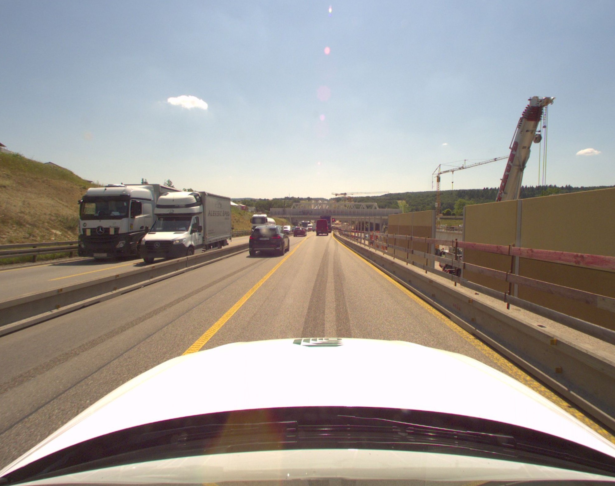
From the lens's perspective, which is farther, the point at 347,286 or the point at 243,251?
the point at 243,251

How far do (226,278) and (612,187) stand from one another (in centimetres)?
1187

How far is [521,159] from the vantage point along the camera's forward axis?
20496 mm

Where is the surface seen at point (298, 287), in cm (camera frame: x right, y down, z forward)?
(-22, 110, 767)

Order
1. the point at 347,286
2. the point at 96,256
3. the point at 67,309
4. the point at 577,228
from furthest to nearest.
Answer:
the point at 96,256
the point at 577,228
the point at 347,286
the point at 67,309

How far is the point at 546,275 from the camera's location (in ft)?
36.8

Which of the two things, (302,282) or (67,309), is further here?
(302,282)

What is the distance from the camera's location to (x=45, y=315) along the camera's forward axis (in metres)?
5.24

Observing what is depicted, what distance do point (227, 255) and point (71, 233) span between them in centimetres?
1434

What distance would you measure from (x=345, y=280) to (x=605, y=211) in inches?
326

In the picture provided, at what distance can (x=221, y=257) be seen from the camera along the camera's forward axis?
1428 cm

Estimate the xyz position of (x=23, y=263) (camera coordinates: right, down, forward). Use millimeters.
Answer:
(-12267, 876, 13287)

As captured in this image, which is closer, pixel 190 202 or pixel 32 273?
pixel 32 273

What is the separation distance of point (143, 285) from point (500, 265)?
14.9 m

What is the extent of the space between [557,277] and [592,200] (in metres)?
3.00

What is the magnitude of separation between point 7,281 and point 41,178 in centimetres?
2309

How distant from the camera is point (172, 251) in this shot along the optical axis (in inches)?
522

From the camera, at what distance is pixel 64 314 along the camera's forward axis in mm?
5604

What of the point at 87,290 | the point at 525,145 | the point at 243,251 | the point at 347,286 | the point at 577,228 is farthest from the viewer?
the point at 525,145

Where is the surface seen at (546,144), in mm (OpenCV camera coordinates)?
(15326, -6230, 18510)

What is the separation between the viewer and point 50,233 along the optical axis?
789 inches

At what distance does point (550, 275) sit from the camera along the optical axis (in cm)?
1120

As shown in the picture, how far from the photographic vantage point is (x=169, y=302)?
6.26 m
